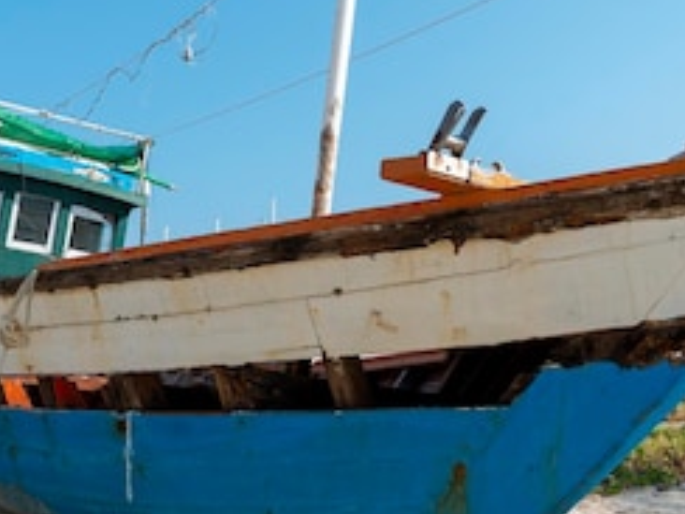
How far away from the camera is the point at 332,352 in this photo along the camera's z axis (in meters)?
3.49

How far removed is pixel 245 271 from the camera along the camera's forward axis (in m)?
3.68

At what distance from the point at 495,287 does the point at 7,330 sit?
8.85 feet

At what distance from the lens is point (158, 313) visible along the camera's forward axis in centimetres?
399

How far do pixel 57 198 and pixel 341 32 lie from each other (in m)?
2.67

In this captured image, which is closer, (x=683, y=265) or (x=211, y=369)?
(x=683, y=265)

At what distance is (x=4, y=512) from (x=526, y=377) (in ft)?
11.2

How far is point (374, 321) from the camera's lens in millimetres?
3392

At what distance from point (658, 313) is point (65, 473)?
2798mm

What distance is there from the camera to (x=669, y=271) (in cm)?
291

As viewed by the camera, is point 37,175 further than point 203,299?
Yes

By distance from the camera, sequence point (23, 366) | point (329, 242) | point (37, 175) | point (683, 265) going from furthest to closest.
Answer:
point (37, 175)
point (23, 366)
point (329, 242)
point (683, 265)

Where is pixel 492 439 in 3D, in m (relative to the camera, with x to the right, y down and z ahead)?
(0.48, 0.58, 3.15)

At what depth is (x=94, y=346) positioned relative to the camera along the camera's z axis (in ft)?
14.1

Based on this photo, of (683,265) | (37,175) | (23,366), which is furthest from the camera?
(37,175)

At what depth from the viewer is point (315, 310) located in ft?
11.5

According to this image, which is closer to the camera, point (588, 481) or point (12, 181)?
point (588, 481)

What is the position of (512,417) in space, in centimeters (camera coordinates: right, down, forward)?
(54, 51, 313)

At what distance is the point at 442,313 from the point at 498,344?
211mm

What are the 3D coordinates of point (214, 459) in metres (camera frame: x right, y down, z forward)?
(-0.48, 0.76, 3.71)

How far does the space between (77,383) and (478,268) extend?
7.98 ft

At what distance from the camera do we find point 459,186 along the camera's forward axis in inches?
133

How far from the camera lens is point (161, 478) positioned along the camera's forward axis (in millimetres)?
3917
